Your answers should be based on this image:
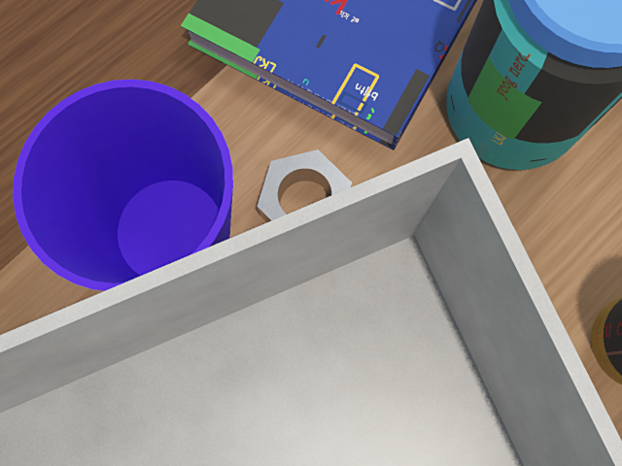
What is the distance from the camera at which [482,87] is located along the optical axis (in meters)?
0.292

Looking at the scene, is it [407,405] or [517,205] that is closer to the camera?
[407,405]

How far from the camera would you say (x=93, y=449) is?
1.058 feet

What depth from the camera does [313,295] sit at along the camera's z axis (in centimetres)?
33.5

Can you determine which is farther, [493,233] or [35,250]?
[35,250]

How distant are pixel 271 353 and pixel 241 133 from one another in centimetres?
10.9

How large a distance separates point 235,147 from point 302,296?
3.20 inches

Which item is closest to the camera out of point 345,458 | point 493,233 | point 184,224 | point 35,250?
point 493,233

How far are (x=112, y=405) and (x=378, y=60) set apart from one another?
20.1 centimetres

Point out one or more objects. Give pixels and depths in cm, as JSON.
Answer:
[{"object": "cup", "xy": [122, 183], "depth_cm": 33.1}]

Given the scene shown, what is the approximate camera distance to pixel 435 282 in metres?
0.336

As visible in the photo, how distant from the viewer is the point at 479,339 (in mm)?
301

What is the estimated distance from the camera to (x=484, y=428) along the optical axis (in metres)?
0.322

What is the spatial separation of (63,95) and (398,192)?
206mm

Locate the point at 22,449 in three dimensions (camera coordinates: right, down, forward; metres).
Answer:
(-0.129, 0.097, 0.323)

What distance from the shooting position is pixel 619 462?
20.6cm

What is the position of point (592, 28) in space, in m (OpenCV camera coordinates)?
(0.090, -0.065, 0.230)

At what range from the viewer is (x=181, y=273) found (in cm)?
22.0
